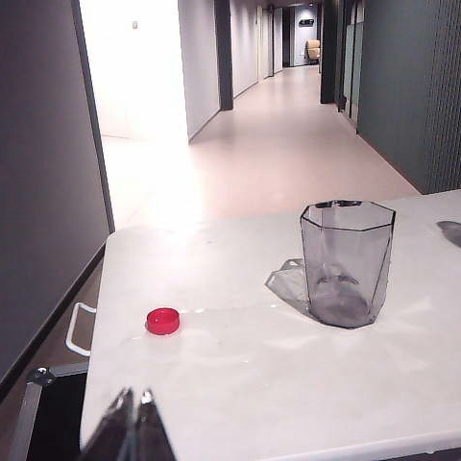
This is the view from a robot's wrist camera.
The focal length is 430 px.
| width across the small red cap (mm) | 34 |
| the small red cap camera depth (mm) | 441 |
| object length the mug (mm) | 121 |
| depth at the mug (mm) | 387 |
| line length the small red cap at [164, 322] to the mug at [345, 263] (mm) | 182 |
